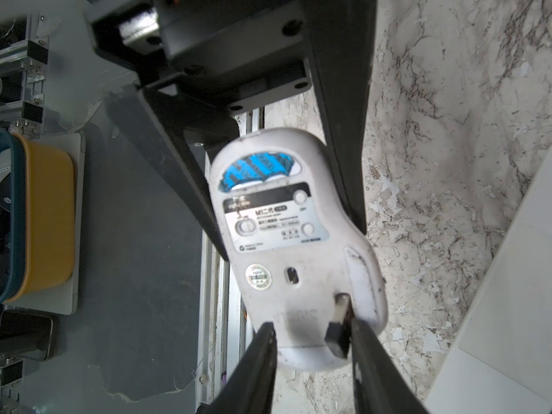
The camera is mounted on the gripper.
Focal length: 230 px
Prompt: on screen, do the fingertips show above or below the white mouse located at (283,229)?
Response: below

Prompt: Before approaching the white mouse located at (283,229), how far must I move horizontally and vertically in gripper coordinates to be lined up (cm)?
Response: left: 1.0cm and up: 3.9cm

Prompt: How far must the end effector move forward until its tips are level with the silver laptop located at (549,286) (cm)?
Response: 10.9cm

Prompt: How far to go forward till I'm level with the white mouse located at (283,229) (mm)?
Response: 16mm

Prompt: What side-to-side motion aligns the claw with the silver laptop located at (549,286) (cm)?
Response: right: 23.5cm

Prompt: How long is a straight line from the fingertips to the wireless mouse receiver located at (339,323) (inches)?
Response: 0.8in

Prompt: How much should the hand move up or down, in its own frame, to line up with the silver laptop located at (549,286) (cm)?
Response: down: 8.0cm

